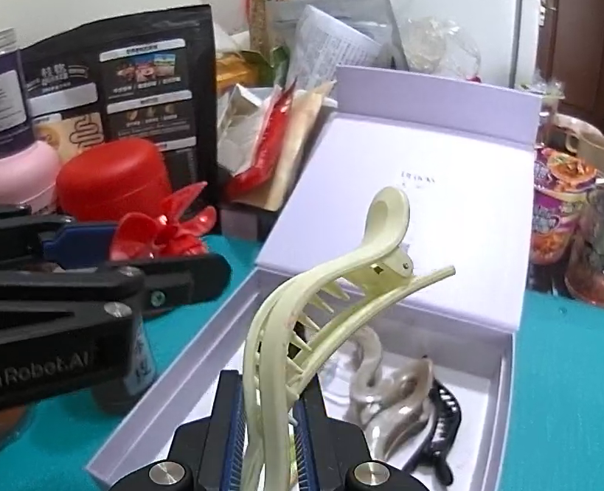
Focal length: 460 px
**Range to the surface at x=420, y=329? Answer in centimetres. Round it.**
35 cm

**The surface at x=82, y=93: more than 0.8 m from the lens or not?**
no

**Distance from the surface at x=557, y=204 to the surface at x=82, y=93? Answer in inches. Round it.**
20 in

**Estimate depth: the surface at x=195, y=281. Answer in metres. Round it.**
0.16 m

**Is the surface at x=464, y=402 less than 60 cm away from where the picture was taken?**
yes

